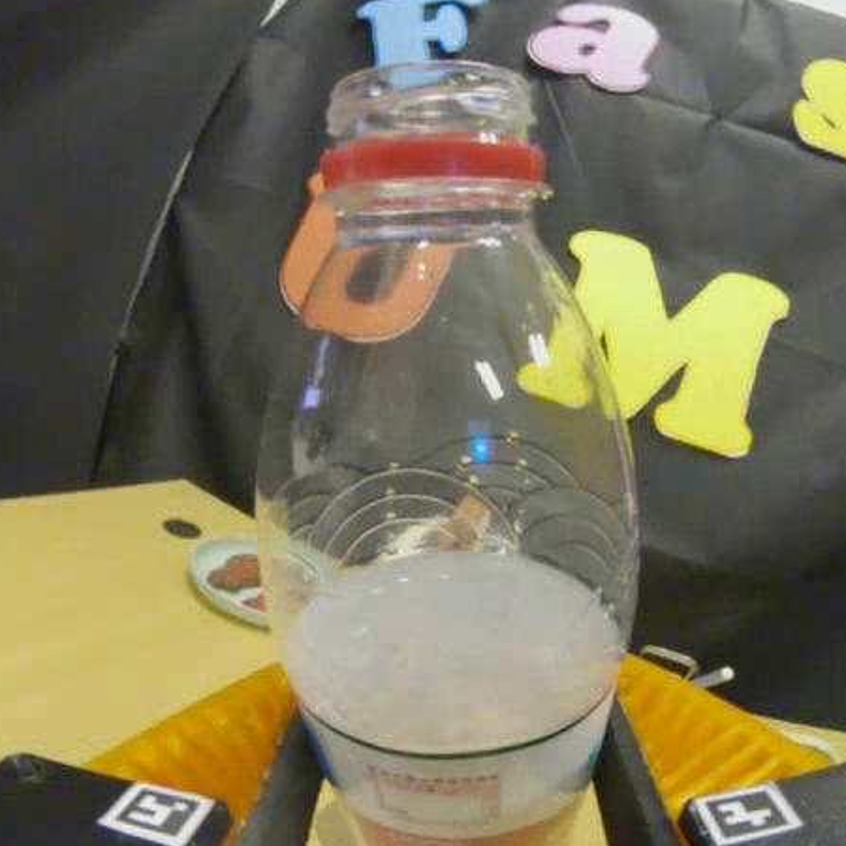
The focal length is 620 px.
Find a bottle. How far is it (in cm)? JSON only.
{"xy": [442, 469], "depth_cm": 8.3}
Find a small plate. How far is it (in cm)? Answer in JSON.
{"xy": [217, 549], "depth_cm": 68.4}
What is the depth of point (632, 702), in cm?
11.3
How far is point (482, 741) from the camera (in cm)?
8.6
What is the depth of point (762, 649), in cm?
75.6
